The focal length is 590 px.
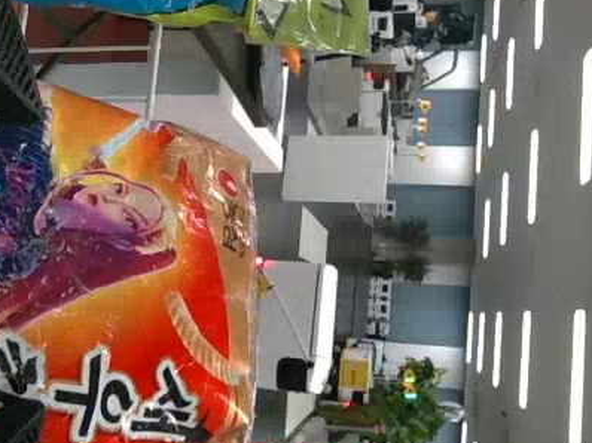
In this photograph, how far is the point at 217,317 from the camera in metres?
0.231

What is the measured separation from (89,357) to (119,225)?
0.051 m

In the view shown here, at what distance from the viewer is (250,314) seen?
24.7cm

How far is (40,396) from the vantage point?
182 millimetres

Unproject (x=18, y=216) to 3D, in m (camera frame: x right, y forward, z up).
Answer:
(-0.095, 0.197, 0.002)

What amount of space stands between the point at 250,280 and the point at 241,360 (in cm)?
3.5

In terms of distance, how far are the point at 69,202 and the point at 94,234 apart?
1.4 cm

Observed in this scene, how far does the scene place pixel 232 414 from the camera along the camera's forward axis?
0.227 m

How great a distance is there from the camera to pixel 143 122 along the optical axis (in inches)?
9.54

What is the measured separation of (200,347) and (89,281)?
49 millimetres

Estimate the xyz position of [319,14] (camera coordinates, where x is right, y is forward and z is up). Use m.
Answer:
(0.010, 0.271, 0.093)

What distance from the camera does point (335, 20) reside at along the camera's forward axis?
0.276 meters

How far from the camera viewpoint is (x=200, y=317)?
0.225 m

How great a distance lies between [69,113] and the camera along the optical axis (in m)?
0.221

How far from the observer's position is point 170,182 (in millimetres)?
238

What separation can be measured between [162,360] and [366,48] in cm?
17.3

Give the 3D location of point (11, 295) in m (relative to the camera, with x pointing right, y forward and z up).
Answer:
(-0.093, 0.186, -0.024)
